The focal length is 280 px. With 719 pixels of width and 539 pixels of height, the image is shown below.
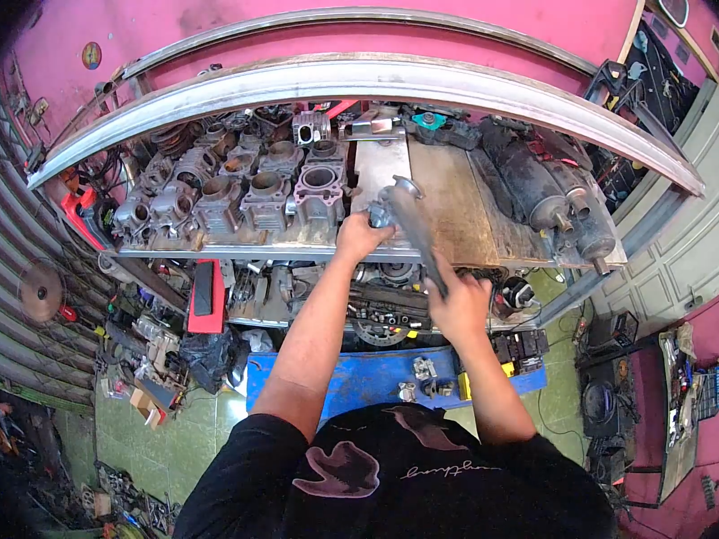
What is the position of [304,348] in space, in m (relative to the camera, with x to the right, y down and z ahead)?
(-0.082, 0.115, 0.389)

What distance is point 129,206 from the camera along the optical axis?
52.5cm

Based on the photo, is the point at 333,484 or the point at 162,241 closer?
the point at 333,484

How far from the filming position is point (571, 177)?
1.626 ft

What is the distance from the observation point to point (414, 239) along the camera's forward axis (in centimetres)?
46.1

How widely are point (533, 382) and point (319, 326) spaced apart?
3.297 ft

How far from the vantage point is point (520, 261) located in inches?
21.51

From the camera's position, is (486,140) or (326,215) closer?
(326,215)

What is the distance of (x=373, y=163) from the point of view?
0.69m

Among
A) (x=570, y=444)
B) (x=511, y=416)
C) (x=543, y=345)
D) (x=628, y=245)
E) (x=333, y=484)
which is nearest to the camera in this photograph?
(x=333, y=484)

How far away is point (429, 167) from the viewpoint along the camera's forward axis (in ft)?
2.26

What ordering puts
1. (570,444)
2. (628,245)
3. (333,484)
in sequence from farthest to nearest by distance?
(570,444) → (628,245) → (333,484)

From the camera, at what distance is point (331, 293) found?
44.1 cm

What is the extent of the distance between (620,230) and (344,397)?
1.82 m

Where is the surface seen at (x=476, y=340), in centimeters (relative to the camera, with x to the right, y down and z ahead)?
(17.0, 10.4, 37.0)

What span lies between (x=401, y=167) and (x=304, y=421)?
0.62 m

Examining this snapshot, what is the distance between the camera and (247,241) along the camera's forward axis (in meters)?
0.57

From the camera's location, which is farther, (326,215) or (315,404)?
(326,215)

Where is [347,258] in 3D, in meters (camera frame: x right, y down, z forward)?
(-0.021, -0.019, 0.486)

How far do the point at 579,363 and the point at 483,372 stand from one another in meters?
1.54

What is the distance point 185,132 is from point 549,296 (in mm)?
2087

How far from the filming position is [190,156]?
23.42 inches

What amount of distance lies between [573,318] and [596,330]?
7.79 inches
